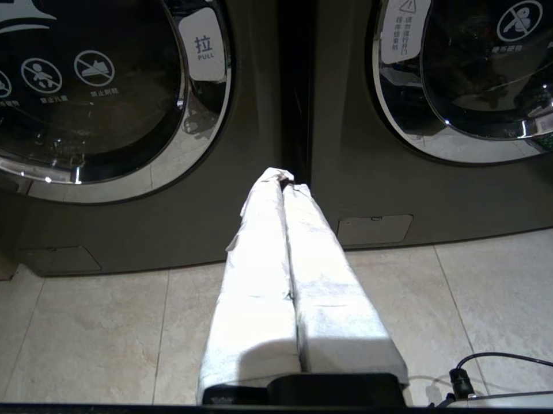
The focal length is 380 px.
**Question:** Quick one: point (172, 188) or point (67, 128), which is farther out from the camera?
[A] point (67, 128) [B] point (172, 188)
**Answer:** [B]

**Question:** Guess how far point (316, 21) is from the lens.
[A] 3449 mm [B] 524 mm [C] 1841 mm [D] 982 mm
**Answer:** [B]

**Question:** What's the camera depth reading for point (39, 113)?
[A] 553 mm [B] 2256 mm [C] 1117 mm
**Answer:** [A]

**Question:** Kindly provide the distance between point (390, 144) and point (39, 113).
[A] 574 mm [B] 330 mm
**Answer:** [A]

